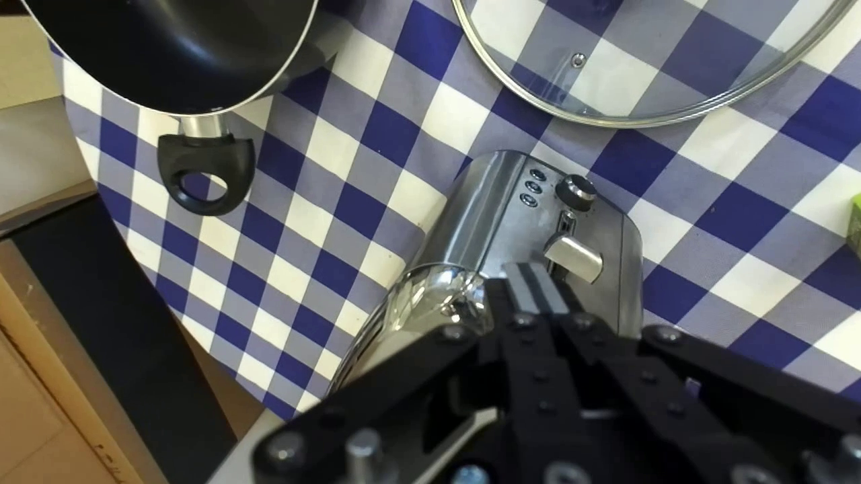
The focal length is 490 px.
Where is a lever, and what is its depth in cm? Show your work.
Location: (574, 257)
Edges: (548, 241), (601, 272)
Size in the image = sqrt((601 - 548)**2 + (272 - 241)**2) = 61 px
Real size ~ 3.0 cm
Depth = focal length * real size / size in the image = 490 * 3.0 / 61 = 24.1 cm
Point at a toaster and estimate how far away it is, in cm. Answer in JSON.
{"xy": [498, 228], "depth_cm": 29.1}
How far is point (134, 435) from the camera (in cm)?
80.9
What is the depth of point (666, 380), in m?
0.098
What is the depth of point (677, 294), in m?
0.399
